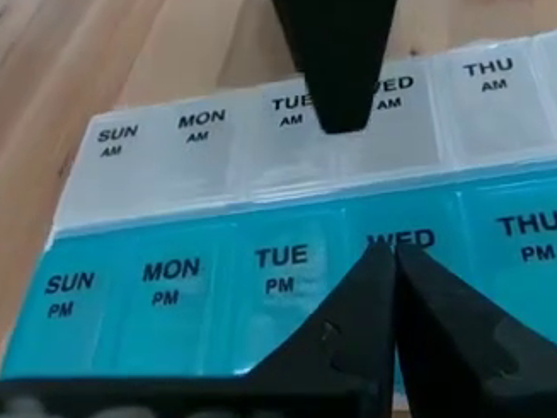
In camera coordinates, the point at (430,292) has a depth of 0.082 metres.
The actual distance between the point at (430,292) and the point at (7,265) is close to 0.138 metres.
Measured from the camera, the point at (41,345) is 0.154 metres away.
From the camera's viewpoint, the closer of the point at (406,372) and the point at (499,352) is the point at (499,352).
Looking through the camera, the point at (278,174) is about 0.157 metres away.
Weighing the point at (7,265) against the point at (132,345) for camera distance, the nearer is the point at (132,345).
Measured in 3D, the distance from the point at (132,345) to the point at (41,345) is 0.027 metres.
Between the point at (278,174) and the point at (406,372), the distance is 0.078 metres.
